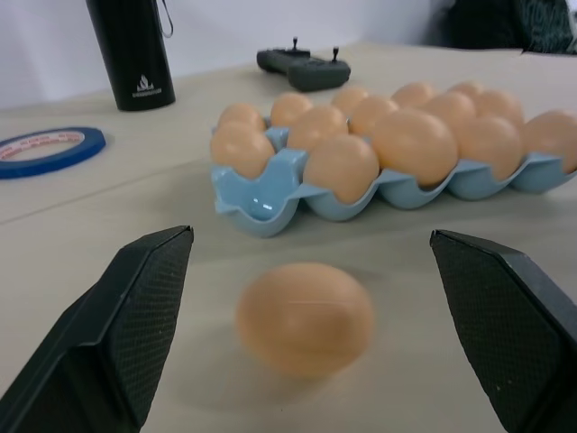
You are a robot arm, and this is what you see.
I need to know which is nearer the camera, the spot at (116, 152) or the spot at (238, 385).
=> the spot at (238, 385)
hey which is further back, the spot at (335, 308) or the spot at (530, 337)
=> the spot at (335, 308)
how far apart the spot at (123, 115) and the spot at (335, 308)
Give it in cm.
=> 47.9 cm
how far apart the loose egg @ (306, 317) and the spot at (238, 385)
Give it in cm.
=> 3.9 cm
